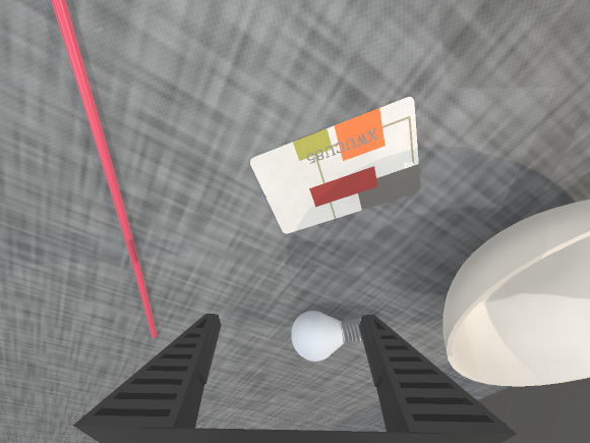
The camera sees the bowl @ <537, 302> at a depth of 7.6 inches.
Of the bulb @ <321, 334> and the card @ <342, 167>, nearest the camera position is the card.
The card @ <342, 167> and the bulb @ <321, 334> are 4.7 inches apart.
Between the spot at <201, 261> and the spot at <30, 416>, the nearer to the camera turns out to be the spot at <201, 261>.
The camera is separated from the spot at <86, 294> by 6.9 inches.
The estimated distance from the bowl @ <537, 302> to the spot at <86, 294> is 13.9 inches.
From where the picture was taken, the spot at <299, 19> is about 3.8 inches away.
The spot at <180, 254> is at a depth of 6.2 inches.
